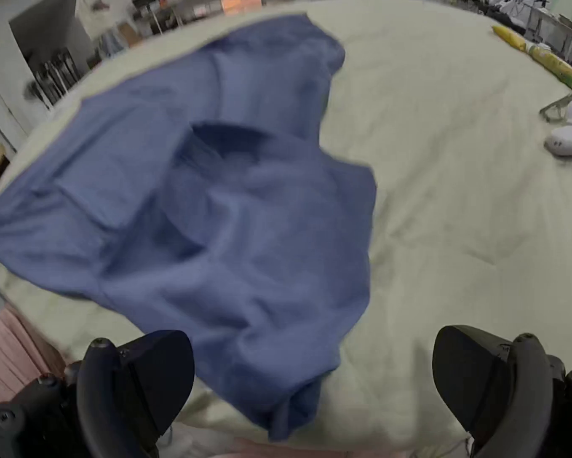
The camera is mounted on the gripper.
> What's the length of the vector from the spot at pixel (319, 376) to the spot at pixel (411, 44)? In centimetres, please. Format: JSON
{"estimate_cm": 46.4}
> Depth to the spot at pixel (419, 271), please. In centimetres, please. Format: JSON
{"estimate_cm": 12.7}
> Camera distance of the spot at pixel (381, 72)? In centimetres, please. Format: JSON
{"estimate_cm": 24.1}
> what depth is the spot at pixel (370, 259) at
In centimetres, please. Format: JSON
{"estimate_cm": 13.8}
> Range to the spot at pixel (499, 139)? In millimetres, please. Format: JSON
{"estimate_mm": 158}
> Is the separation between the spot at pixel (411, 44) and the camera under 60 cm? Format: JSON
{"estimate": true}
